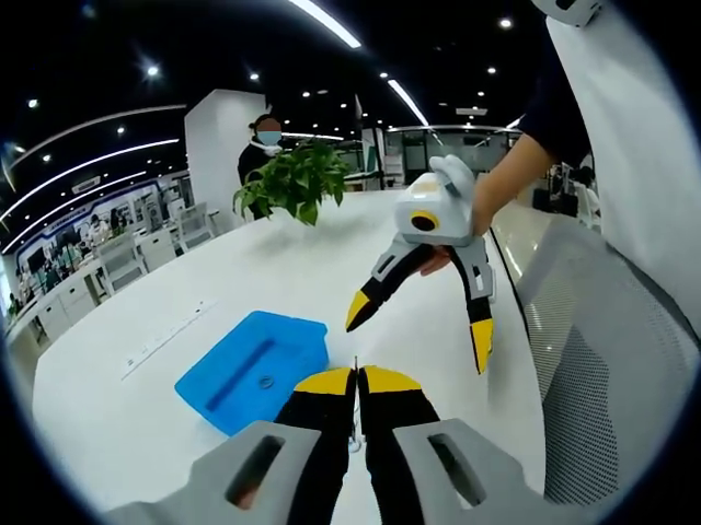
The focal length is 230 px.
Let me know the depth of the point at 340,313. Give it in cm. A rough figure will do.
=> roughly 37 centimeters
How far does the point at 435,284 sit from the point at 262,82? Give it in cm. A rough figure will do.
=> roughly 414 centimeters
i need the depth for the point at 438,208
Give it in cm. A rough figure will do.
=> roughly 19 centimeters
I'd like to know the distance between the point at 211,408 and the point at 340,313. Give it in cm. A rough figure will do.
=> roughly 25 centimeters
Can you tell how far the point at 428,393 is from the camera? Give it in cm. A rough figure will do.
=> roughly 21 centimeters
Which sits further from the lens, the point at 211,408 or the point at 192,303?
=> the point at 192,303
